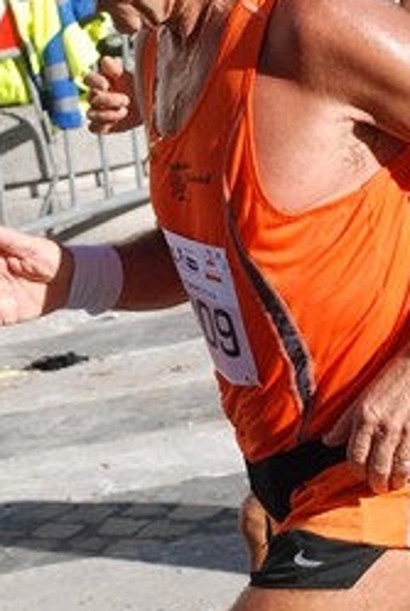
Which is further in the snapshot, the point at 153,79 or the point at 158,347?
the point at 158,347

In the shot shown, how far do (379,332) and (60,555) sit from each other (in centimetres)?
298

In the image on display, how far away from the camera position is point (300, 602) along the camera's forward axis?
2.81m

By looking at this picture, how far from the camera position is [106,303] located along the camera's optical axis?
343 cm

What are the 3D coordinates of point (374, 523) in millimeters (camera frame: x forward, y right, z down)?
(2861, 210, 271)

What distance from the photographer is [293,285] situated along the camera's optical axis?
9.36 feet

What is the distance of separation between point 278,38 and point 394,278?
1.12 ft

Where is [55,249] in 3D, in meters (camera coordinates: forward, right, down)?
(3.41, -0.22, -0.08)

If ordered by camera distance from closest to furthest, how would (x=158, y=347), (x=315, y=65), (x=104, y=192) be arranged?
(x=315, y=65) < (x=158, y=347) < (x=104, y=192)

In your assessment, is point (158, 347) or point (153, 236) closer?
point (153, 236)

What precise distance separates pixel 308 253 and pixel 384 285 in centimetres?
12

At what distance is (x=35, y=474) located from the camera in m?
6.50

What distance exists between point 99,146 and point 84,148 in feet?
0.31

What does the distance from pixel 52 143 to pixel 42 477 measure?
2.94 m

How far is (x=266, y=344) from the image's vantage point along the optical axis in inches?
115

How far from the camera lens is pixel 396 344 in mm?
2909

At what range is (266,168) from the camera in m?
2.82

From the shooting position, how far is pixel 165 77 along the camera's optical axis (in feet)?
10.2

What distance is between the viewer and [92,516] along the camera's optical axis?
238 inches

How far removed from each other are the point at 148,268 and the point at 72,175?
5.69 m

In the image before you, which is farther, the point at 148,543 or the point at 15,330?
the point at 15,330

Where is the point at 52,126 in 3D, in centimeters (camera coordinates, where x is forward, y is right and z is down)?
(910, -60, -71)

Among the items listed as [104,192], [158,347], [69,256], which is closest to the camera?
[69,256]
